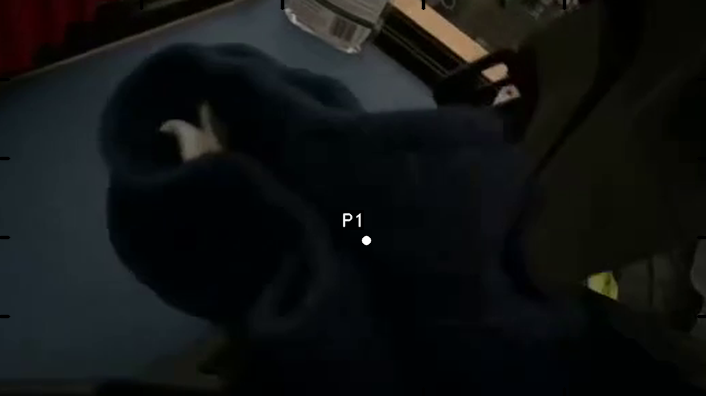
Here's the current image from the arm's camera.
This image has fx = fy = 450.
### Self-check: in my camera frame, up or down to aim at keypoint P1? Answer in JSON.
{"estimate": "up"}

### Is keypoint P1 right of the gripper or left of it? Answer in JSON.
{"estimate": "left"}

